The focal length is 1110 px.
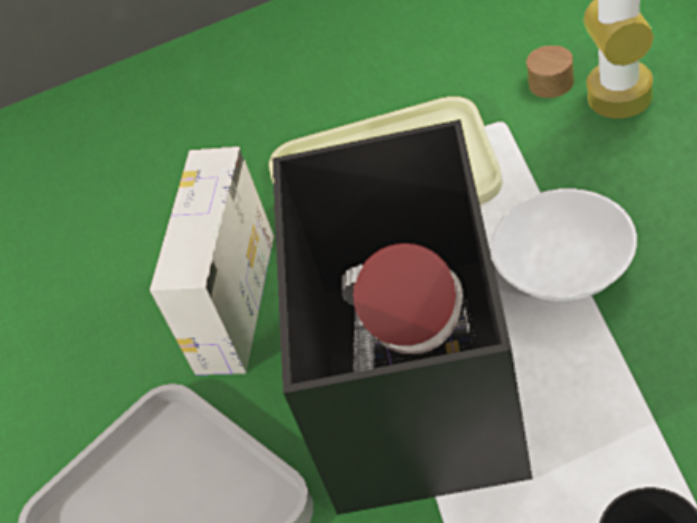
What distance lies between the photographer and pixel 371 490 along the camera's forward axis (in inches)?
42.90

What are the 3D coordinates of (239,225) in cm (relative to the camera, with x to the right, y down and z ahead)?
(-12.3, -4.0, 127.1)

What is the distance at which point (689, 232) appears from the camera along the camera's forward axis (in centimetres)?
126.4

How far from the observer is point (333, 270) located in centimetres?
128.5

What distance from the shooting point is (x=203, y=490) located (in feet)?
3.838

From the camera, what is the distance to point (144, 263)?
141.3cm

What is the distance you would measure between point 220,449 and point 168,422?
0.077 m

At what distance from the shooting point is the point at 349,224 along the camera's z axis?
4.039 ft

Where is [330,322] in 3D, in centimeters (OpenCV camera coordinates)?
(-2.1, 7.0, 128.2)

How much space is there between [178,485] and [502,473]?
346 mm

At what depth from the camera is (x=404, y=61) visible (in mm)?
1571

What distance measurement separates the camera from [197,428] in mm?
1224

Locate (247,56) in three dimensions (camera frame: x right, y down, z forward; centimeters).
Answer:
(-14.8, -30.3, 165.3)

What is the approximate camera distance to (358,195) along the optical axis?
120.0cm
